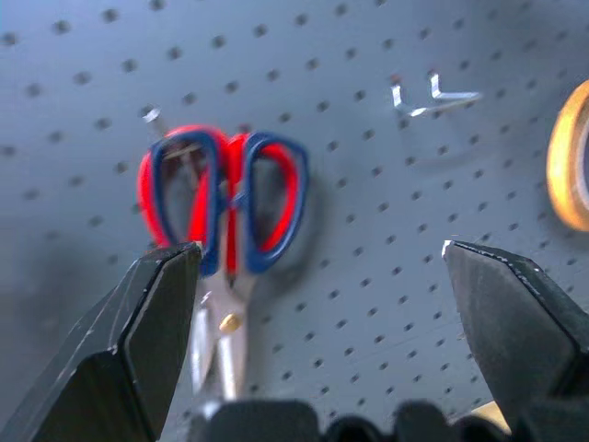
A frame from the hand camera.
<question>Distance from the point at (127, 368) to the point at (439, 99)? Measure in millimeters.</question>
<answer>231 millimeters</answer>
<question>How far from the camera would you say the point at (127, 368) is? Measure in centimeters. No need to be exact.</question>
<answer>6 centimeters</answer>
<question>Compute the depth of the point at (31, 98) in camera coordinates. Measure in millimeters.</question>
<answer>183 millimeters</answer>
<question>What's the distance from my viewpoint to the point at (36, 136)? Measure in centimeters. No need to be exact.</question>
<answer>19 centimeters</answer>
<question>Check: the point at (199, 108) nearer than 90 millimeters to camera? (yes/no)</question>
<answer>no</answer>
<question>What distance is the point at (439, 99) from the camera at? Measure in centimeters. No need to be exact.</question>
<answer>23 centimeters</answer>
